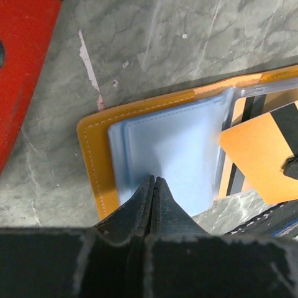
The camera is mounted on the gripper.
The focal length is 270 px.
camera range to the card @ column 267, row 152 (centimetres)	15.8
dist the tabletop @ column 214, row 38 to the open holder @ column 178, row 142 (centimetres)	5.5
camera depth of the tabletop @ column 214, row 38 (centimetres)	12.3
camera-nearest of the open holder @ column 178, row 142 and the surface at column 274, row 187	open holder @ column 178, row 142
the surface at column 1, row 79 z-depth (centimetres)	8.3
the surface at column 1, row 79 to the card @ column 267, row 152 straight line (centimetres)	14.0
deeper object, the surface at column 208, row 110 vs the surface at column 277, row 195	surface at column 277, row 195
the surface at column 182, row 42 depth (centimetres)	11.8
